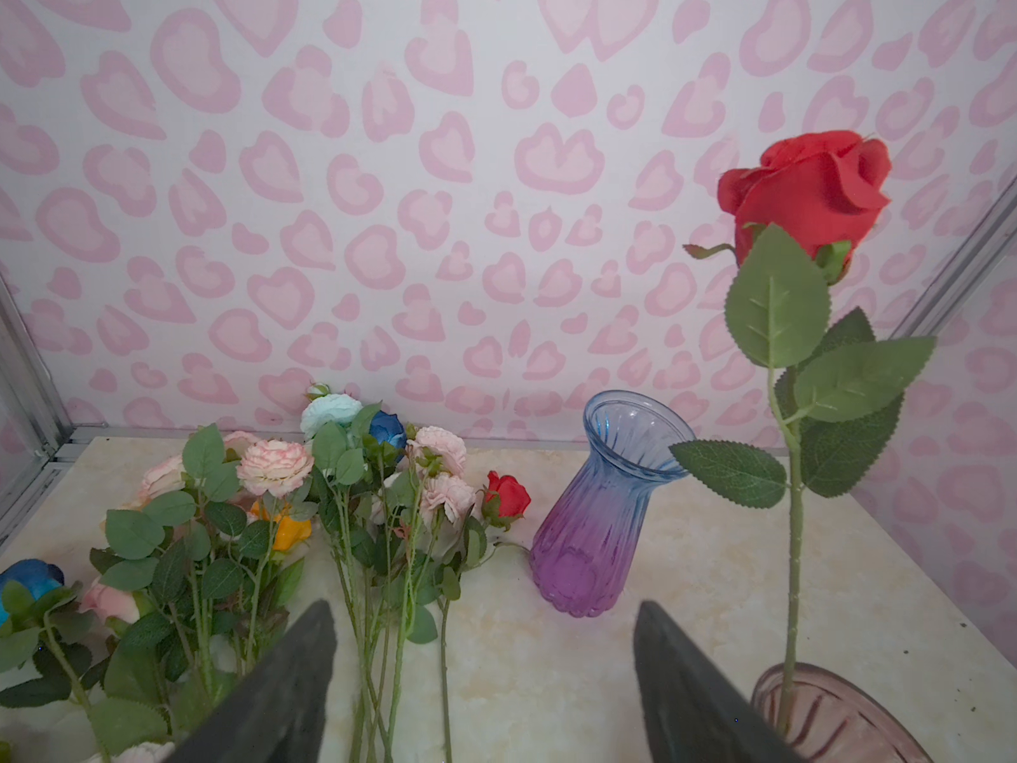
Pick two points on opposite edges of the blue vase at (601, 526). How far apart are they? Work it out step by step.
True size: about 22.5 cm
Opposite edges: (568, 613), (652, 399)
Size in pixels = sqrt((652 - 568)^2 + (613 - 399)^2) = 230 px
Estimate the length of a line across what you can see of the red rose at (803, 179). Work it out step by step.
True size: about 4.7 cm
Opposite edges: (796, 137), (816, 251)
Size in pixels = sqrt((816 - 796)^2 + (251 - 137)^2) = 116 px
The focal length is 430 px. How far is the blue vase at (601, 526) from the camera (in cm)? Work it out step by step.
Distance from the camera = focal length * true size / size in pixels = 430 * 22.5 / 230 = 42.1 cm
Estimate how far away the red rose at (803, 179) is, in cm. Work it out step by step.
Distance from the camera = focal length * true size / size in pixels = 430 * 4.7 / 116 = 17.4 cm
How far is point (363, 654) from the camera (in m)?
0.39
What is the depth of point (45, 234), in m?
0.44
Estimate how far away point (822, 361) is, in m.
0.18
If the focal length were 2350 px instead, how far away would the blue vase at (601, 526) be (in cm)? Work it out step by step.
Distance from the camera = focal length * true size / size in pixels = 2350 * 22.5 / 230 = 229.9 cm
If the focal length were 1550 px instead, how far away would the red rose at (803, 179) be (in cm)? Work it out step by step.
Distance from the camera = focal length * true size / size in pixels = 1550 * 4.7 / 116 = 62.8 cm
